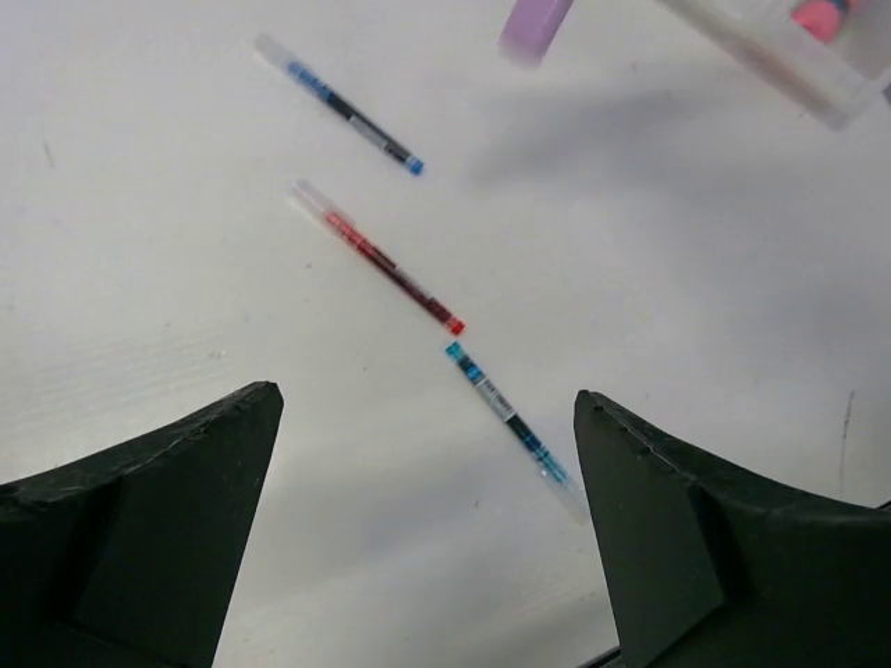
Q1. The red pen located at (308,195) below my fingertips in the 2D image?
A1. no

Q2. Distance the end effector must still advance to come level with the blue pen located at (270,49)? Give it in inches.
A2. roughly 11.9 in

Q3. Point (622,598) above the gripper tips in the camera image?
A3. no

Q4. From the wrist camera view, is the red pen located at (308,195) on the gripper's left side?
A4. yes

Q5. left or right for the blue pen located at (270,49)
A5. left

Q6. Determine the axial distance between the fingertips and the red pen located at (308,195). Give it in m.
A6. roughly 0.209 m

